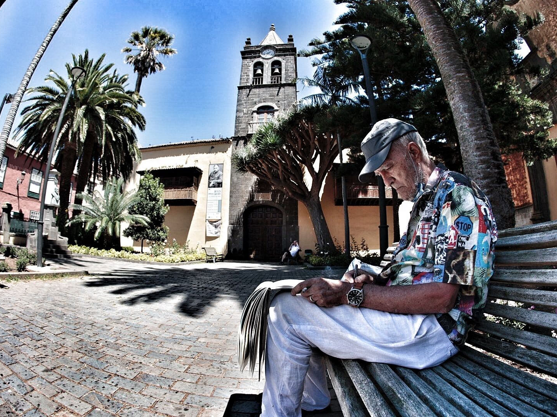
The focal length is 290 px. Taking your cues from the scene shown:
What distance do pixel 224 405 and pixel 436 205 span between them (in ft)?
5.81

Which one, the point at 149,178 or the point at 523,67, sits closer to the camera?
the point at 523,67

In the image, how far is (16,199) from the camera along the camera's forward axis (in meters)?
24.4

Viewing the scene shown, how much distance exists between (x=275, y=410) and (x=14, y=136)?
859 inches

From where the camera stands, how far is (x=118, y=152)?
18605mm

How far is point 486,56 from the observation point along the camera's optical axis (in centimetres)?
797

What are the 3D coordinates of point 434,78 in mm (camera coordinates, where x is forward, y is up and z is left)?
(9402, 4204, -5018)

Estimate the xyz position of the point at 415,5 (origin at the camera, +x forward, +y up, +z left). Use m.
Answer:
(4.89, 3.41, -2.30)

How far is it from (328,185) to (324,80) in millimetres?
9545

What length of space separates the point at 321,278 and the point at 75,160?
20.8m

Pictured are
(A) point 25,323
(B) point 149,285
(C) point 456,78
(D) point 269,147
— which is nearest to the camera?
(A) point 25,323

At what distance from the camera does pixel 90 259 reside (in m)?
13.5

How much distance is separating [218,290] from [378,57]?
8.18 meters

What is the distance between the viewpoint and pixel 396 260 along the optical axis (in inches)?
64.3

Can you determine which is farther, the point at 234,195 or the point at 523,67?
the point at 234,195

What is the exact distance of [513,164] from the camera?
555 inches

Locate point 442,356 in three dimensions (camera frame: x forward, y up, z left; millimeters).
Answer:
(1270, -648, -714)

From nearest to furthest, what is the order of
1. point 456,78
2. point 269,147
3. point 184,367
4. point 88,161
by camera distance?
point 184,367 → point 456,78 → point 269,147 → point 88,161

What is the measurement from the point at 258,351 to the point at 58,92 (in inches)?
835

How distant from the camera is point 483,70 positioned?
7000 millimetres

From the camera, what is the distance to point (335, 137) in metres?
14.5

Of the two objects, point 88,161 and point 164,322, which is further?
point 88,161

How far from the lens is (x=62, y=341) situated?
2885mm
